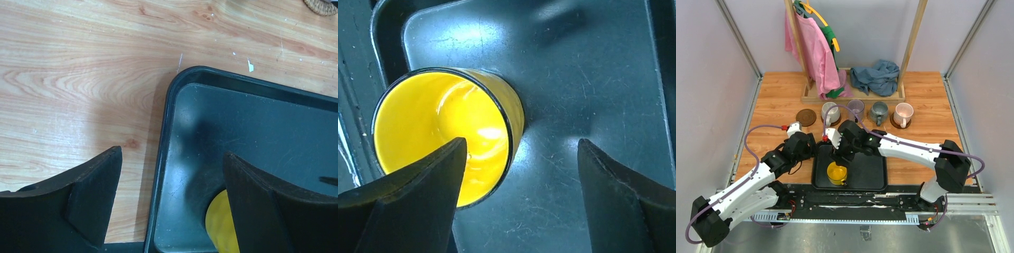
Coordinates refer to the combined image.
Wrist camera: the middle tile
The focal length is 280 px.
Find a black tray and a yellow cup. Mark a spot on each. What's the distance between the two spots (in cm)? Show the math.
Black tray: pixel (591, 46), depth ≈ 23.2 cm
Yellow cup: pixel (442, 125), depth ≈ 23.3 cm
Offset in the image plane ≈ 14.1 cm
Depth offset = 23.3 − 23.2 = 0.1 cm
Total distance = √(offset in the image plane² + depth offset²) = √(14.1² + 0.1²) = 14.1 cm
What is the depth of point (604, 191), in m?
0.096
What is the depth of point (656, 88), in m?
0.232
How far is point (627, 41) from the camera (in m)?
0.229
